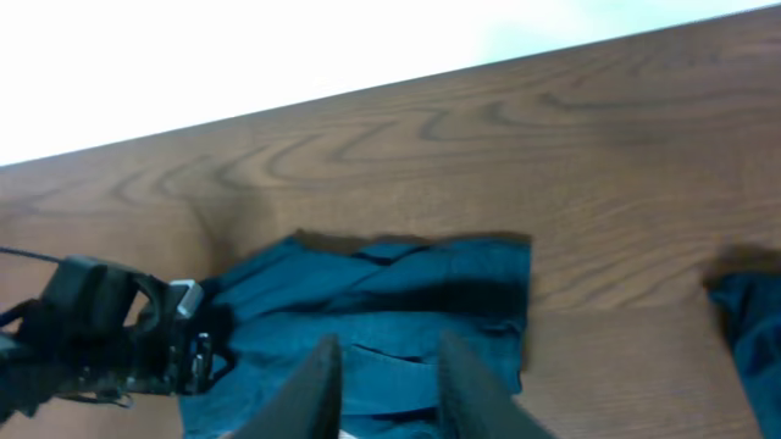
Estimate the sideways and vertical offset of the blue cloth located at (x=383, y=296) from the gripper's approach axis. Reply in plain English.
Aligning the claw with the blue cloth located at (x=383, y=296) in the end effector's frame takes 0.006 m to the left and 0.220 m down.
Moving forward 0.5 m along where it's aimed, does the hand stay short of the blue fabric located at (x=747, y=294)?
No.
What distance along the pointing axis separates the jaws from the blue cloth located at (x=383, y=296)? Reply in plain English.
Roughly 0.331 m ahead of the tips.
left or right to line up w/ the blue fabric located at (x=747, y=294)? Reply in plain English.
Right, judging by the image.
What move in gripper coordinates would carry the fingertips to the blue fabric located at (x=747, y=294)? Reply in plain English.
In the end effector's own frame, reaching the blue fabric located at (x=747, y=294) takes a move of 0.341 m to the right, 0.150 m down and 0.239 m forward.
